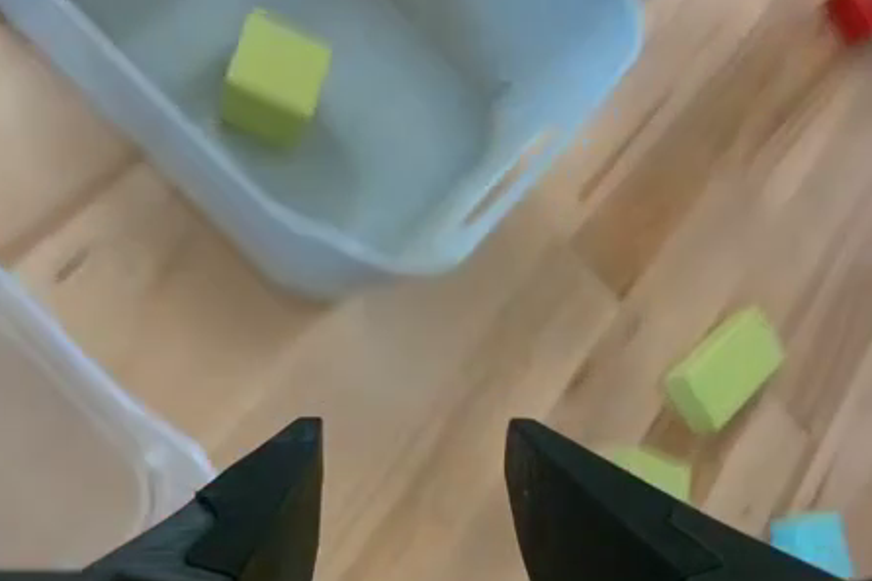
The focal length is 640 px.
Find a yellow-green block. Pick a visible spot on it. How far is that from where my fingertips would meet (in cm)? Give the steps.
Where the fingertips would meet: at (426, 451), depth ~ 11.0 cm
Yellow-green block: at (278, 67), depth ~ 21.5 cm
Ahead = object depth - fingertip depth = 21.5 - 11.0 = 10.5 cm
Right of the fingertips ~ -4.0 cm
Down from the fingertips ~ -11.2 cm
Total distance = sqrt(ahead**2 + right**2 + down**2) = sqrt(10.5**2 + (-4.0)**2 + (-11.2)**2) = 15.9 cm
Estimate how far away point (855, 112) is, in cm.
37.5
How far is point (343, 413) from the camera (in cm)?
23.5
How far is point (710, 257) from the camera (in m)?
0.313
